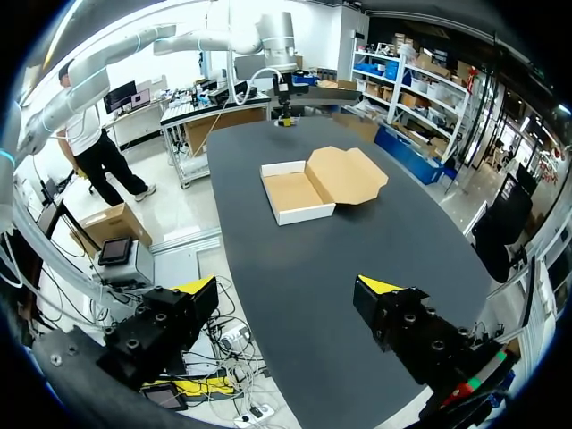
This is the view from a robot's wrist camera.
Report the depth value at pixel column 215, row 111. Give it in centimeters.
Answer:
About 127.4 cm.
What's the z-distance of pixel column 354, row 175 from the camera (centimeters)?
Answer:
Maybe 48.9 cm.
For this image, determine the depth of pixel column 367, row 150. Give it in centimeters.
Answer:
Roughly 74.1 cm from the viewpoint.
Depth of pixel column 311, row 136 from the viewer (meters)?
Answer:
Roughly 0.795 m.
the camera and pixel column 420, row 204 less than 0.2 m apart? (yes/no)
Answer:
No.
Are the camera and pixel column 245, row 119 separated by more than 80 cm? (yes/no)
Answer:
Yes.
